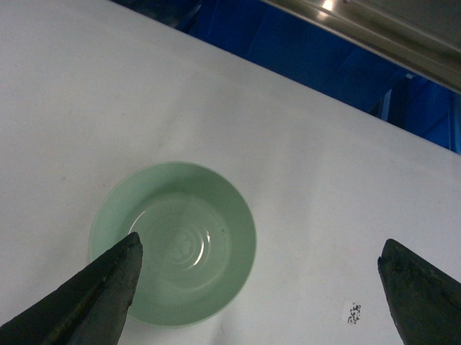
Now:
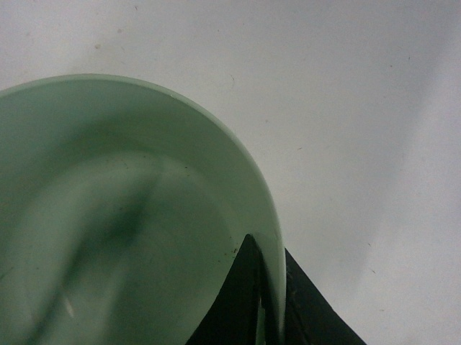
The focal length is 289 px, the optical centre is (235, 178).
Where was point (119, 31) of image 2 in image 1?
[174, 145]
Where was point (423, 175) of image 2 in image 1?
[313, 204]
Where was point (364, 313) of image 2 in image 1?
[294, 264]
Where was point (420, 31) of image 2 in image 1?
[304, 144]
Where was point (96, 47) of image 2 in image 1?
[164, 152]
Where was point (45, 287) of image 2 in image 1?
[148, 257]
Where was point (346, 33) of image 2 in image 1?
[274, 145]
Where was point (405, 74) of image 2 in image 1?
[301, 162]
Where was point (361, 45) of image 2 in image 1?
[281, 150]
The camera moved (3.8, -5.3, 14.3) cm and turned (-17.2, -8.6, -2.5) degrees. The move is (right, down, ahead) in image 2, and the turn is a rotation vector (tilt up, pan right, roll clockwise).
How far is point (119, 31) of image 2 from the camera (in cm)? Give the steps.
In image 1: (174, 145)
Lens distortion: small
With the camera's turn undone = (174, 145) rotated by (17.2, 8.6, 2.5) degrees = (219, 51)
Parallax in x = 219 − 119 = 100 px
Pixels from centre = 219 − 235 = -16 px
Depth = (focal length × move right − pixels from centre × move ahead) / parallax = (289 × 3.8 − (-16) × 14.3) / 100 = (1098.2 − (-228.8)) / 100 = 1327 / 100 = 13.3 cm
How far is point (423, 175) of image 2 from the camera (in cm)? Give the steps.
In image 1: (313, 204)
Lens distortion: small
With the camera's turn undone = (313, 204) rotated by (17.2, 8.6, 2.5) degrees = (365, 120)
Parallax in x = 365 − 423 = -58 px
Pixels from centre = 365 − 235 = 130 px
Depth = (focal length × move right − pixels from centre × move ahead) / parallax = (289 × 3.8 − 130 × 14.3) / (-58) = (1098.2 − 1859) / (-58) = -760.8 / (-58) = 13.1 cm
